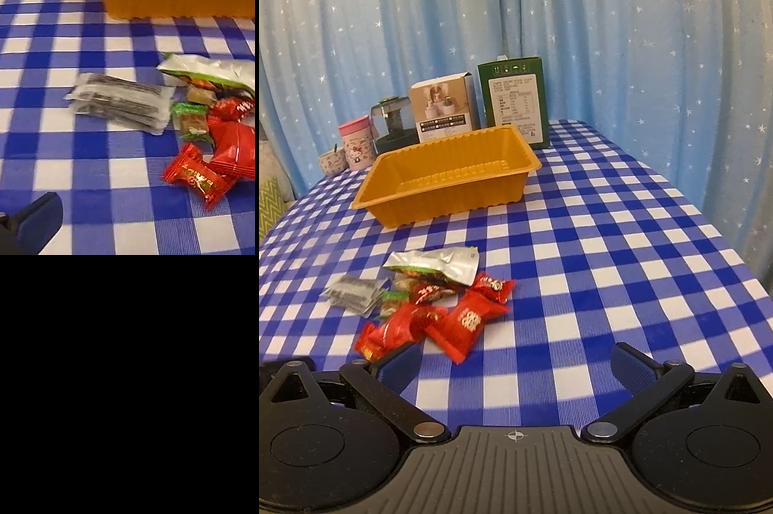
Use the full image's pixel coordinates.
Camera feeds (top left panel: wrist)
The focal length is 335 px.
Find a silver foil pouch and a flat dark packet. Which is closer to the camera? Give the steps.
Silver foil pouch: pixel (213, 70), depth ~ 30.8 cm
Flat dark packet: pixel (119, 103), depth ~ 26.6 cm
Depths: 26.6 < 30.8
Closer: flat dark packet
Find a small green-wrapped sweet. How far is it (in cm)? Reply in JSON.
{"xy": [192, 122], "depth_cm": 27.2}
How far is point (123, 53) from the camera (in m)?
0.34
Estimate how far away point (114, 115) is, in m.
0.27
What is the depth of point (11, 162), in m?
0.24
